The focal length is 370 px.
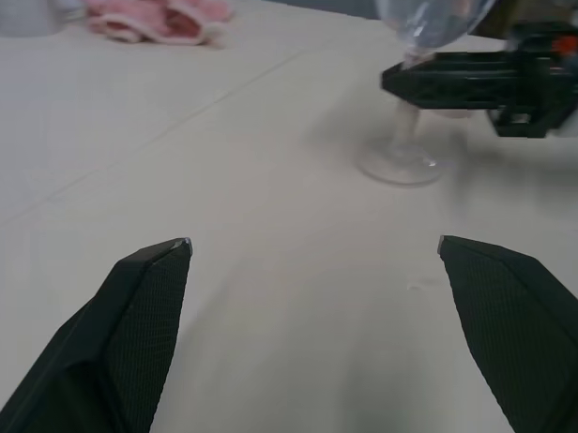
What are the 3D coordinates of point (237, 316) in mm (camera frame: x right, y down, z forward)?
(-24, 47, 172)

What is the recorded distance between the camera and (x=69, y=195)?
232mm

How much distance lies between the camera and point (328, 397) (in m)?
0.144

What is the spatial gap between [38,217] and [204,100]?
0.606ft

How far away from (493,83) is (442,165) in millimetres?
73

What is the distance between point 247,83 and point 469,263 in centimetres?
34.1

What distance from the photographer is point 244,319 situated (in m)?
0.171

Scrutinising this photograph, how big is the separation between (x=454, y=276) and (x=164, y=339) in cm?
7.3

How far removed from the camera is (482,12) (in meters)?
0.203

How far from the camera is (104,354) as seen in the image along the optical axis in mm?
58

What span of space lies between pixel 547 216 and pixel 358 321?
0.523 feet

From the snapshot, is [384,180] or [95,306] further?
[384,180]

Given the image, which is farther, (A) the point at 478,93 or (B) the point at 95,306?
(A) the point at 478,93

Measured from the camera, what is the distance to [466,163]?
0.282 meters

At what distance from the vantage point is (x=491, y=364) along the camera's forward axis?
78mm

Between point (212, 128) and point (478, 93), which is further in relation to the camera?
point (212, 128)

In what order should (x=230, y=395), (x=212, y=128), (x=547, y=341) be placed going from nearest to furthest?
(x=547, y=341), (x=230, y=395), (x=212, y=128)

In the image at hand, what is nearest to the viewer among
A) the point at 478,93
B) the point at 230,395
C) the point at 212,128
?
the point at 230,395

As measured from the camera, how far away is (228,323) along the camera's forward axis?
0.169 meters

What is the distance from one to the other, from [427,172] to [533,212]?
72 millimetres

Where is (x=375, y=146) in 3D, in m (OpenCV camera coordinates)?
(0.069, -0.056, 0.294)

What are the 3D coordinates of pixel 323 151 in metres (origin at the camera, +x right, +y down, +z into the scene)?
(0.027, -0.051, 0.287)

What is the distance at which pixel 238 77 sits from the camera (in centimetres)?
39.6
